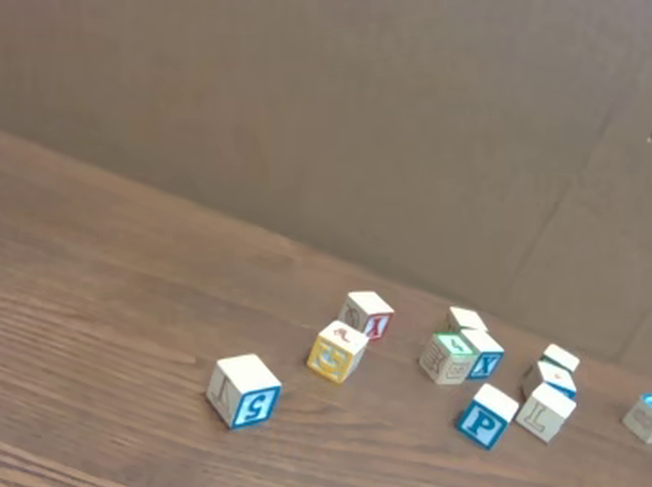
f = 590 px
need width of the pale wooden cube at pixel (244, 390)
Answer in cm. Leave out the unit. 3.9
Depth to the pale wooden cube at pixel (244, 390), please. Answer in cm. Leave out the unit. 34.0
